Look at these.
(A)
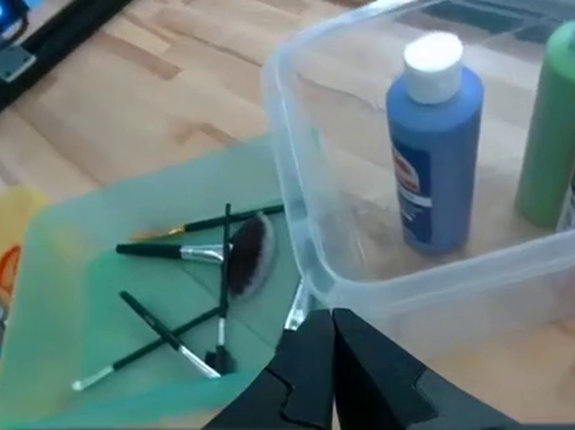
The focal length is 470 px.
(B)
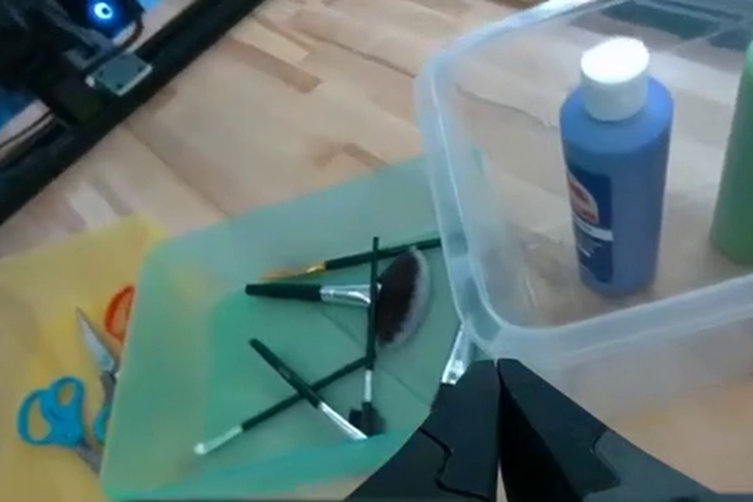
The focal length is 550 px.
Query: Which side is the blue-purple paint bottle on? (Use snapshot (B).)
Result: Right
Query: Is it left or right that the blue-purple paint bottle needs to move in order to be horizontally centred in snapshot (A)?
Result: Left
